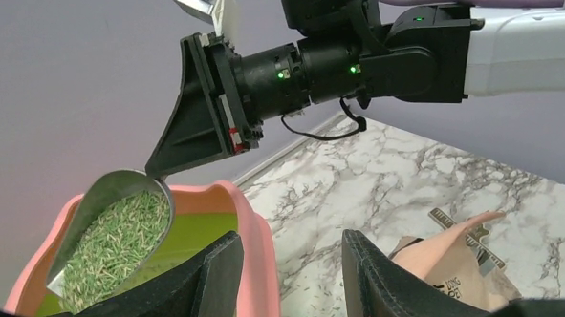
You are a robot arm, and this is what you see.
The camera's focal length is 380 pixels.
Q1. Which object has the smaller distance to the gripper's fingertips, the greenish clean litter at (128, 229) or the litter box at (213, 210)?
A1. the greenish clean litter

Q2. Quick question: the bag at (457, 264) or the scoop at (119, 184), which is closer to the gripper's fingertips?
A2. the bag

